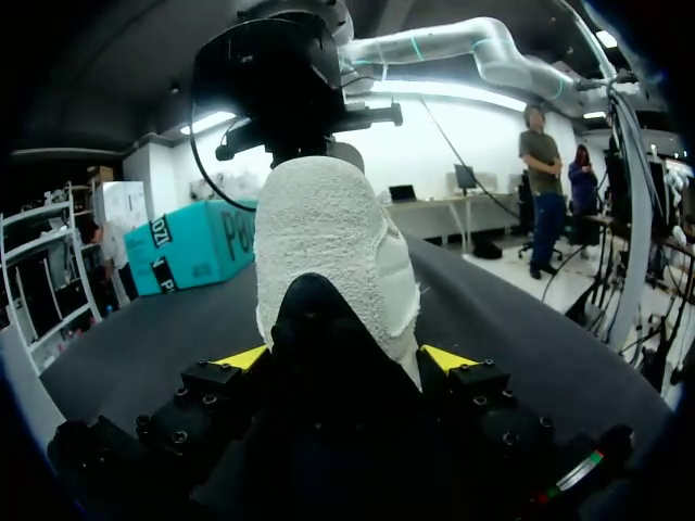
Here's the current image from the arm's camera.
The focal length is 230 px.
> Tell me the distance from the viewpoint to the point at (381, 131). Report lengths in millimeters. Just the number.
2870
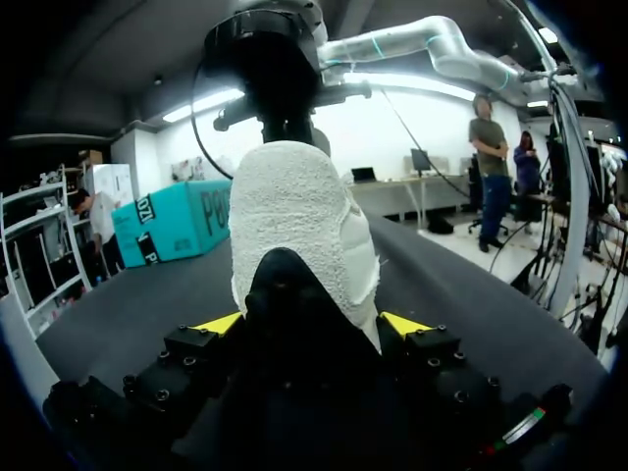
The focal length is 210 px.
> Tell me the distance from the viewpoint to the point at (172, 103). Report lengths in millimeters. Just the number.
2154
